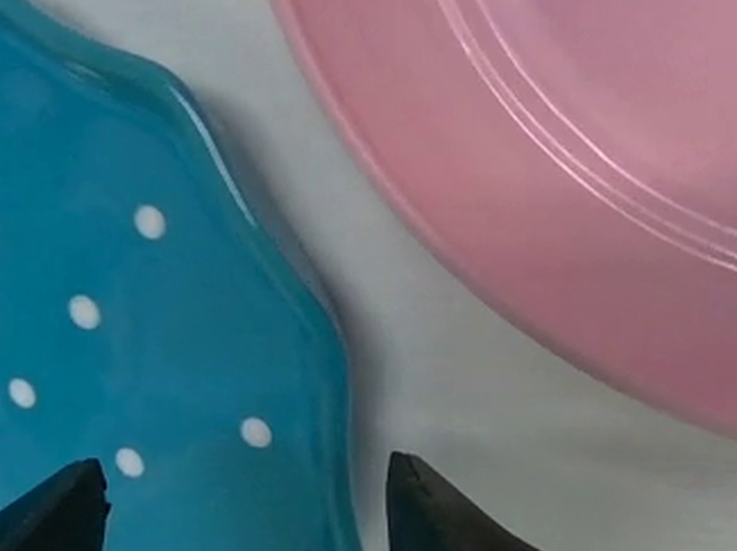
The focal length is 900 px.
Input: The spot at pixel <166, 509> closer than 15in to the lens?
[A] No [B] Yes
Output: [B]
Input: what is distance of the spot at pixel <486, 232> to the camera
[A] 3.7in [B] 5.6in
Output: [B]
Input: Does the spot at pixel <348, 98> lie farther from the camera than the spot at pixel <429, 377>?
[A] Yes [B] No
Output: [B]
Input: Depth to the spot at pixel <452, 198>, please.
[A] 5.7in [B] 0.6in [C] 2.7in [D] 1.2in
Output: [A]
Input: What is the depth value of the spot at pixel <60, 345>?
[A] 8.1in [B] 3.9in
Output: [A]
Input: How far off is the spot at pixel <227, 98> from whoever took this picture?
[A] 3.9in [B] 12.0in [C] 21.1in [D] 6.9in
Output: [D]
